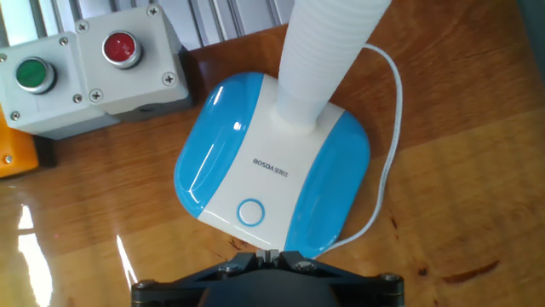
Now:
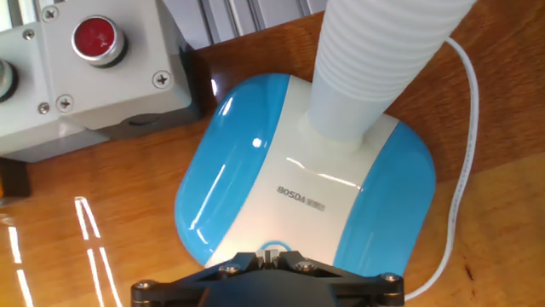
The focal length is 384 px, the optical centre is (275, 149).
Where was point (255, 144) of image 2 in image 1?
[235, 127]
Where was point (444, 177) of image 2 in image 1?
[377, 153]
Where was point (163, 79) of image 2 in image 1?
[170, 79]
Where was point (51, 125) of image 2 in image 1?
[82, 111]
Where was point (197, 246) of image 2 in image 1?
[191, 204]
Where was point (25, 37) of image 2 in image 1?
[61, 43]
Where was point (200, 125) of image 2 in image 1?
[193, 112]
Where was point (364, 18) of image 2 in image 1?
[301, 60]
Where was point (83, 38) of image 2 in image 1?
[111, 48]
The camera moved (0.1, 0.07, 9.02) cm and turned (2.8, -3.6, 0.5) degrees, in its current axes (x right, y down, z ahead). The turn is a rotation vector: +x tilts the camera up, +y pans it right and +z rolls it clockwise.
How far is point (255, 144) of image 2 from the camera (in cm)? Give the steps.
In image 1: (235, 127)
Lens distortion: small
With the camera's turn undone = (235, 127) rotated by (-2.8, 3.6, -0.5) degrees = (259, 146)
Disparity in x = 259 − 255 = 4 px, too small to triangulate
Estimated depth ≈ 27.4 cm
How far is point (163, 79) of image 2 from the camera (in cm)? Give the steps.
In image 1: (170, 79)
Lens distortion: small
With the camera's turn undone = (170, 79) rotated by (-2.8, 3.6, -0.5) degrees = (196, 100)
Disparity in x = 196 − 163 = 33 px
Pixels from centre = 196 − 275 = -79 px
Depth = (focal length × move right − pixels from centre × move ahead) / disparity = (384 × 0.1 − (-79) × 9.02) / 33 = (38.4 − (-712.58)) / 33 = 750.98 / 33 = 22.8 cm
